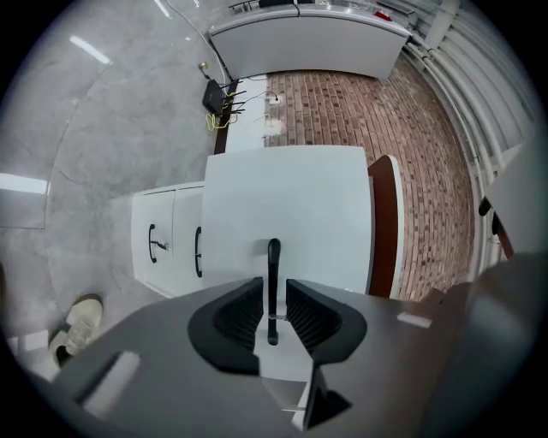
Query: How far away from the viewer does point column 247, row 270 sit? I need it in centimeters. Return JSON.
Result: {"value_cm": 12.7}
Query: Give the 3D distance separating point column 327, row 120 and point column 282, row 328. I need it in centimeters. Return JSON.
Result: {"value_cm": 114.1}
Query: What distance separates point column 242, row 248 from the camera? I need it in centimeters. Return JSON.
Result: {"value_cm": 13.0}
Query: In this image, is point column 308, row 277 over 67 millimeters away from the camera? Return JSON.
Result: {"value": true}
